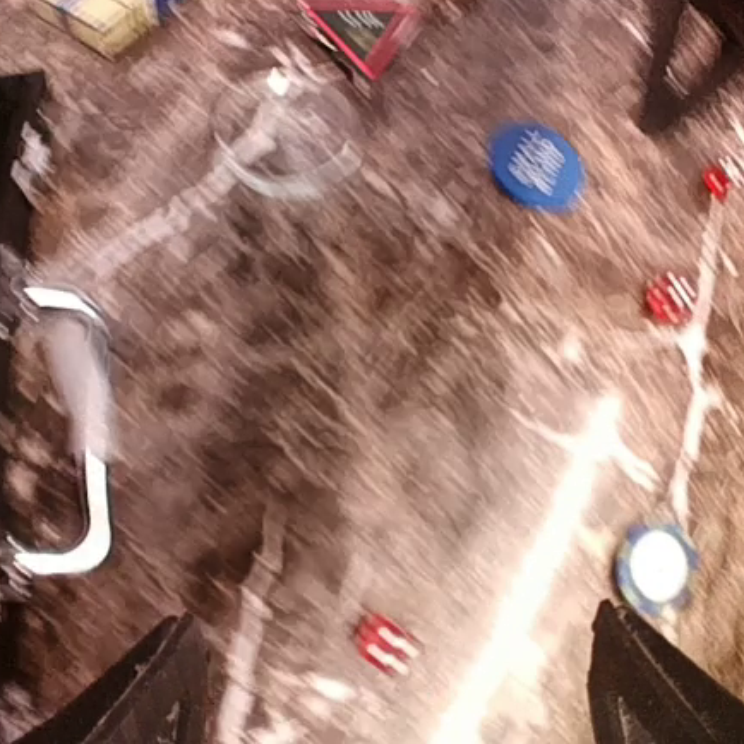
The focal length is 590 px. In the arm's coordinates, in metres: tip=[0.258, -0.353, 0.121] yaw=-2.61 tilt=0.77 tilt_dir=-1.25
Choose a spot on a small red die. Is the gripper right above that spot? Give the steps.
Small red die: pixel (386, 645)
Where the gripper would land: (337, 587)
Gap right in the image ≈ 0.016 m
Gap up in the image ≈ -0.021 m
Image right, in the arm's axes = (cos(yaw), sin(yaw)) = (cos(-2.61), sin(-2.61)) = (-0.862, -0.507)
Image up, in the arm's axes = (-sin(yaw), cos(yaw)) = (0.507, -0.862)
Move = gap right × image right + gap up × image up = 0.016 × (-0.862, -0.507) + (-0.021) × (0.507, -0.862) = (-0.024, 0.010) m
Target = tip + move = (0.258, -0.353) + (-0.024, 0.010) = (0.234, -0.343) m
Length of the move = √((-0.024)² + 0.010²) = 0.026 m
Lined up (within 0.02 m)? 0.026 ≥ 0.02, so no
